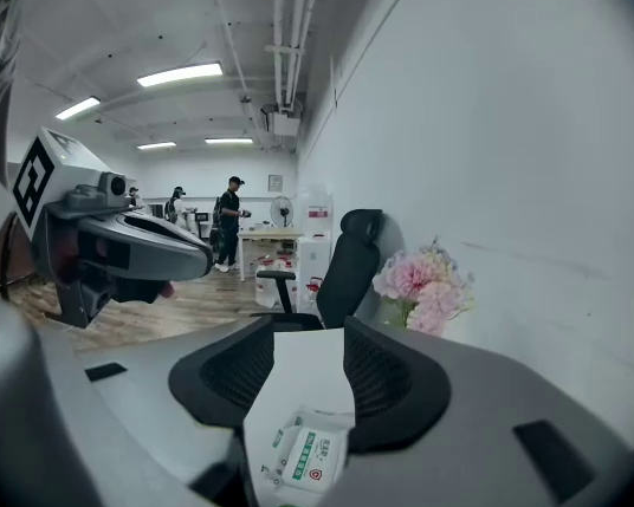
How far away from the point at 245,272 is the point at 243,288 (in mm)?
685

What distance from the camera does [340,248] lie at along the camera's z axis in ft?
3.383

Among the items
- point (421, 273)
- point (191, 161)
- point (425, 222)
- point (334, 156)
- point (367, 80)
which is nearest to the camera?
point (421, 273)

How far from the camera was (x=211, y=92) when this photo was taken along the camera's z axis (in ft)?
7.454

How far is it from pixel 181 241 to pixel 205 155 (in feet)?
18.531

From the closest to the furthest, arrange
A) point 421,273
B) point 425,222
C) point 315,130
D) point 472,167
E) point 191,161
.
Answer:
point 421,273
point 472,167
point 425,222
point 315,130
point 191,161

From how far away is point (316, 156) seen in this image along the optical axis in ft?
7.367

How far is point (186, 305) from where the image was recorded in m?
1.879

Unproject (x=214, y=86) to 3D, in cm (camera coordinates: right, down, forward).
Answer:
(-183.2, -292.8, 212.0)

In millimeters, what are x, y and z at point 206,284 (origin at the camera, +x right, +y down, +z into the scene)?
(-1687, 503, 2494)

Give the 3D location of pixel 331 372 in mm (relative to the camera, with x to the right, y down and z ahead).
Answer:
(36, 287, 395)

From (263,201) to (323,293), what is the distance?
4246 mm

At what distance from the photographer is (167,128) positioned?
312.2cm

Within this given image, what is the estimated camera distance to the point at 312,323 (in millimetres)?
1089

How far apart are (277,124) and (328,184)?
239.1cm

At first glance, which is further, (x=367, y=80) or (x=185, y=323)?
(x=185, y=323)

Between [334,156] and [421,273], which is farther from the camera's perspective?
[334,156]

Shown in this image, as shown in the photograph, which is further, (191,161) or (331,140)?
(191,161)

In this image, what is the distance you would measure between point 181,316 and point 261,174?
157.01 inches

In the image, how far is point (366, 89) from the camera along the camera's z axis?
0.771m

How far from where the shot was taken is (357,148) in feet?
3.270

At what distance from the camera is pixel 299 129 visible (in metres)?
3.575

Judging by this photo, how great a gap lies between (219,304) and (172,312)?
22.39 inches
